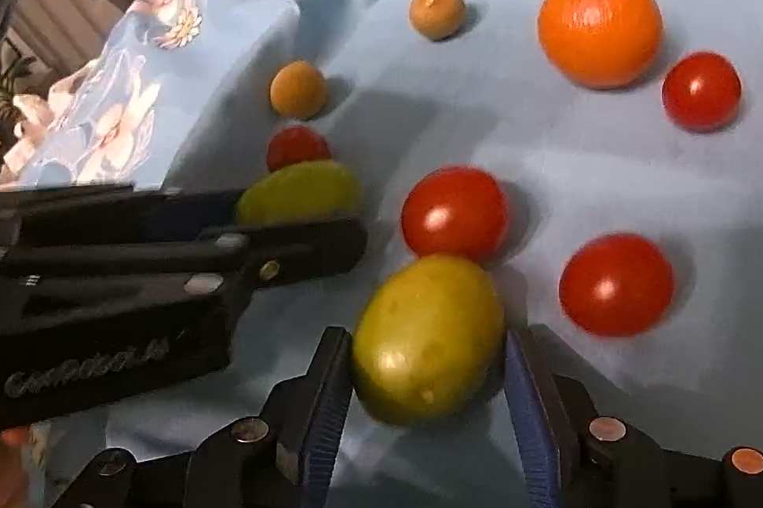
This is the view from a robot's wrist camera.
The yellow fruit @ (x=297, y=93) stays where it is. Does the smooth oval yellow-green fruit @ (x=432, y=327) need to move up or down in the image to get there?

up

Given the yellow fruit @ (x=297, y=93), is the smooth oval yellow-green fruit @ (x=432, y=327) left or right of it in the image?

right

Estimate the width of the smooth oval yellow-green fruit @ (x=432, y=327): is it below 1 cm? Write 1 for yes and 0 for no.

0

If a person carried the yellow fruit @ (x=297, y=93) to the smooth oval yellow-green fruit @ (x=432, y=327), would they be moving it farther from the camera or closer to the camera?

closer

